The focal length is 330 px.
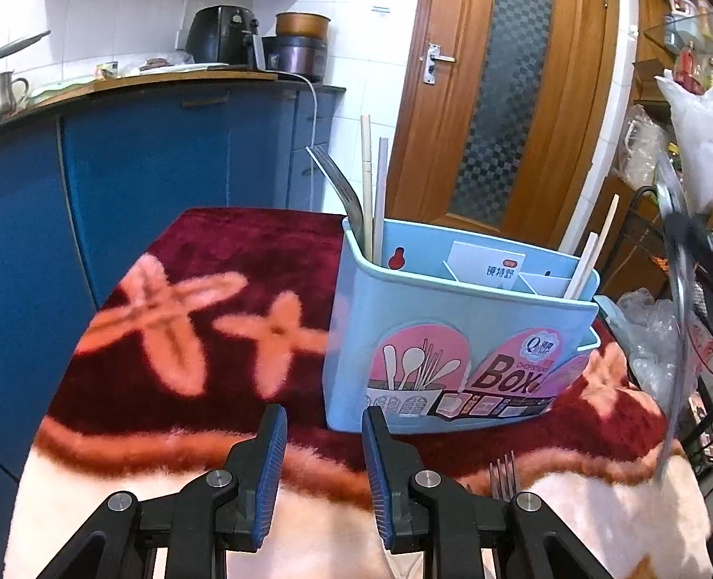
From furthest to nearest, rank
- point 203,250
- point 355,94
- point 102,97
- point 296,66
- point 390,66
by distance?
point 355,94 > point 390,66 > point 296,66 > point 102,97 > point 203,250

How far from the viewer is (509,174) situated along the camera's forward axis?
1.284 m

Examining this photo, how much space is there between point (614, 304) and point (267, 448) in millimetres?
743

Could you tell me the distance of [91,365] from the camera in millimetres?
184

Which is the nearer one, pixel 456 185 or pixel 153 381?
pixel 153 381

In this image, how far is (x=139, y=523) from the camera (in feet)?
0.173

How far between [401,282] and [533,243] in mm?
1514

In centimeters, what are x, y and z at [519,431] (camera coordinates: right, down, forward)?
(12.4, 10.1, 21.1)

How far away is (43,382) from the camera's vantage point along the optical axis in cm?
40.2

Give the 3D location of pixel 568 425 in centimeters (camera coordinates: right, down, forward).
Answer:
(17.9, 10.5, 22.0)

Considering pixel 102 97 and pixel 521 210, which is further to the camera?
pixel 521 210

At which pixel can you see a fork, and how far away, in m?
[504, 475], 0.176 m

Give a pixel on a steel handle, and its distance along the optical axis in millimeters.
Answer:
(340, 185), 158 millimeters

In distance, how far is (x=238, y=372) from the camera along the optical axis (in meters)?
0.213

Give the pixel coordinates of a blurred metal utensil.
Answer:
(682,316)

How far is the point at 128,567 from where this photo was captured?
39 mm

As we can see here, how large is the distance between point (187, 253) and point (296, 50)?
118.1 centimetres

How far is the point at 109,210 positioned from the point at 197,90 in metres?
0.334

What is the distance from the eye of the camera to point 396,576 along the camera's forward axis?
11.8cm

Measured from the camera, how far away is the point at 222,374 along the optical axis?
0.208 meters

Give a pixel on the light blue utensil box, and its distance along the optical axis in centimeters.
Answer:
(454, 359), 16.1 centimeters
